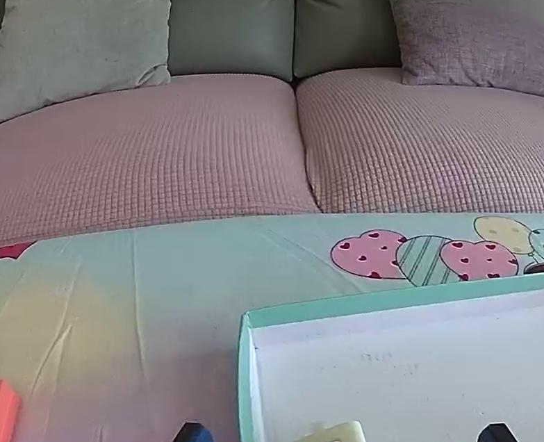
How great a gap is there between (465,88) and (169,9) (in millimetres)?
572

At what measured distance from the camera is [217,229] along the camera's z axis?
0.349 meters

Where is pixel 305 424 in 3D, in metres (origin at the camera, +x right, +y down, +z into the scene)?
(0.015, 0.102, 0.197)

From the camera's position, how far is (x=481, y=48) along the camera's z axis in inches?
26.82

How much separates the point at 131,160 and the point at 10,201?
159 mm

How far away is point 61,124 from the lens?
61.3cm

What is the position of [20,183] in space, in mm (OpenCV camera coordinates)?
(-320, -65, 477)

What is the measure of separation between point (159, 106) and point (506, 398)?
1.944ft

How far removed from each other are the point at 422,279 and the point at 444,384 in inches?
3.55

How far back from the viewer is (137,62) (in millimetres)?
721

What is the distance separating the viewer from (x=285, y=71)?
2.892 feet

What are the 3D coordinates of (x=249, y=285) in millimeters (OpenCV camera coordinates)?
(-16, 43, 289)

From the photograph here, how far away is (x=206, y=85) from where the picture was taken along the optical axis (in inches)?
28.94

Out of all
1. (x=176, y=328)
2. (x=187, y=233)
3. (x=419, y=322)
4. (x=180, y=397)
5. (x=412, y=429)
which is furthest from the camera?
(x=187, y=233)

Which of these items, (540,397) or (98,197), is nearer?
(540,397)

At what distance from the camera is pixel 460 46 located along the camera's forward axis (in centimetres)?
68.0

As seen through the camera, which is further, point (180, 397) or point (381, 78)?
point (381, 78)

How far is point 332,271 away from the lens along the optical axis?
0.968 ft

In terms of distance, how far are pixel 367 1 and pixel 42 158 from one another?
0.671 m

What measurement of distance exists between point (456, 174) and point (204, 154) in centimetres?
28.2

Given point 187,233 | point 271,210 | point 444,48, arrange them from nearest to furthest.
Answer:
point 187,233 < point 271,210 < point 444,48

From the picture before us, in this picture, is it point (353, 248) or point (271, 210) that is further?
point (271, 210)

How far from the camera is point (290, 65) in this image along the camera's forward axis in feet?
2.896
